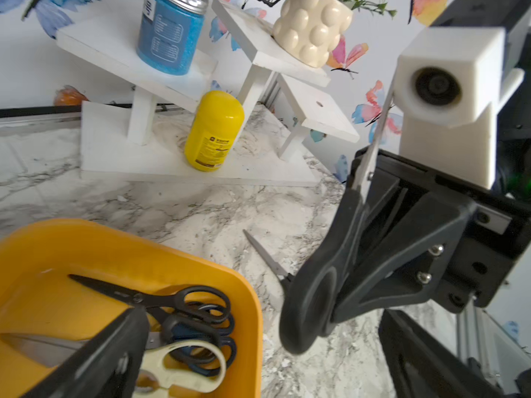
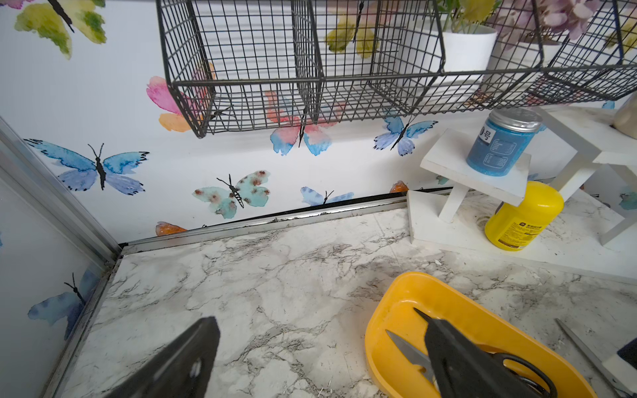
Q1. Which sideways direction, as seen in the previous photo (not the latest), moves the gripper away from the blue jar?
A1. Right

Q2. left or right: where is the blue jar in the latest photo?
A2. Right

